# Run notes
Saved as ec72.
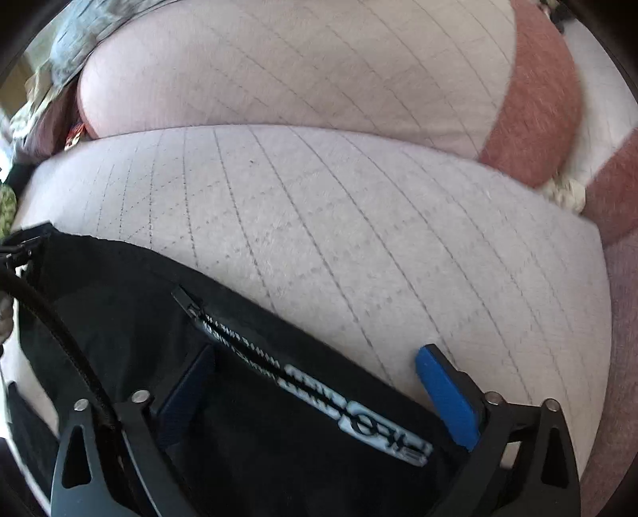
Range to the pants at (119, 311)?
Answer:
It's 11 centimeters away.
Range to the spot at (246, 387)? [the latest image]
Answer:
I'd estimate 9 centimeters.
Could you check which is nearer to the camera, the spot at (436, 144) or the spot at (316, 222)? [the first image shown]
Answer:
The spot at (316, 222).
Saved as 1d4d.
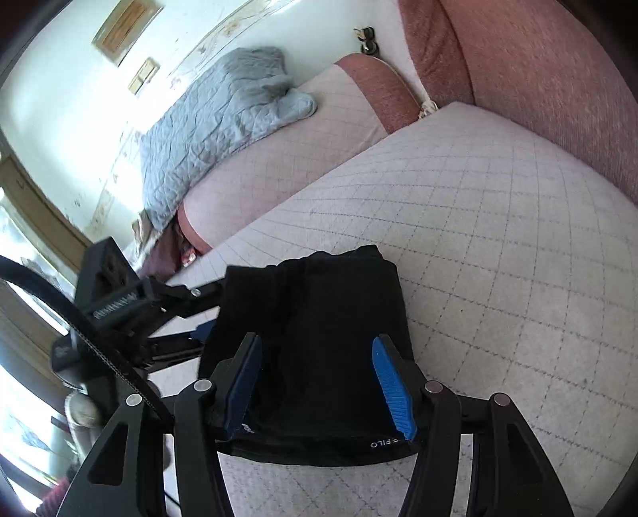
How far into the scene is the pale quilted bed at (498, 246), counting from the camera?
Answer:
17 centimeters or so.
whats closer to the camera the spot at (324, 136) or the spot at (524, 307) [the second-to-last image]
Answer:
The spot at (524, 307) is closer.
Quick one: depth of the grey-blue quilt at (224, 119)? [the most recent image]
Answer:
It's roughly 48 centimeters from the lens.
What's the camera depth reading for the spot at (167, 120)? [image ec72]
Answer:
Around 23 centimeters.
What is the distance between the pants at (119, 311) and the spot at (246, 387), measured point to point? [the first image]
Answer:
I get 9 centimeters.
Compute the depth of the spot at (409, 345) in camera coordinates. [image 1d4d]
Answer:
17 centimeters.
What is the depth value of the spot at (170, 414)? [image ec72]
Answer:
It's about 6 centimeters away.
